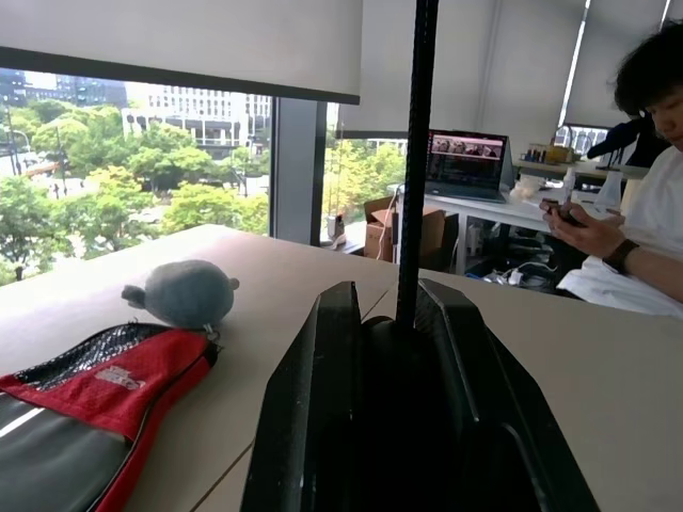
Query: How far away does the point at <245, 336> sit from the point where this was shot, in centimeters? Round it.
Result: 42 cm
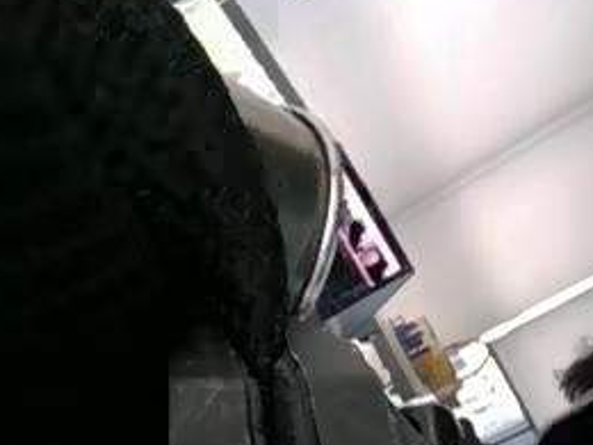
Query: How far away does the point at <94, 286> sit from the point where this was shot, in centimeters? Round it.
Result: 7 cm
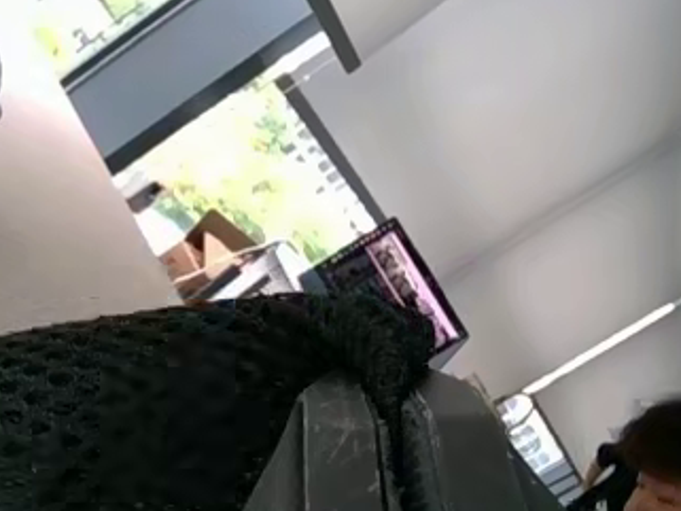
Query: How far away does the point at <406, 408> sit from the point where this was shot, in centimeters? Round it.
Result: 8 cm
